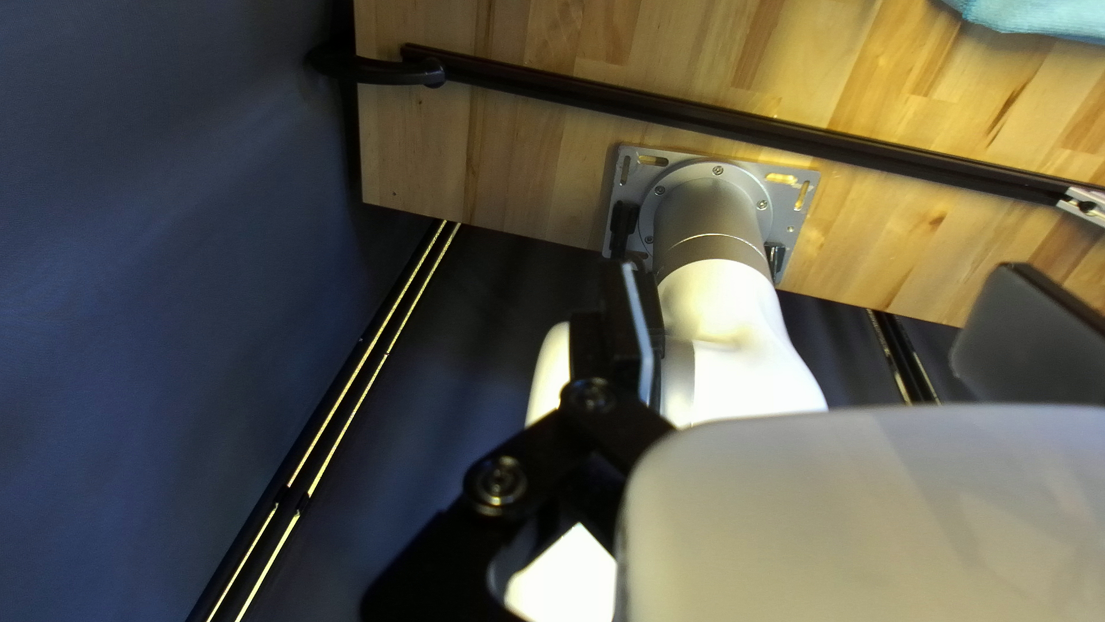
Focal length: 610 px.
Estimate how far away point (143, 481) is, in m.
0.43
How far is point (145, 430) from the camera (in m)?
0.42
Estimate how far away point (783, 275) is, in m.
0.61
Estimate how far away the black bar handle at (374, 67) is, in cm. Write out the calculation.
Actual size ≈ 11.9 cm
Edge pixels: (306, 58), (445, 77)
Apparent size = √((445 - 306)² + (77 - 58)²) = 140 px
Distance from the camera = focal length × actual size / apparent size = 610 × 11.9 / 140 = 51.9 cm
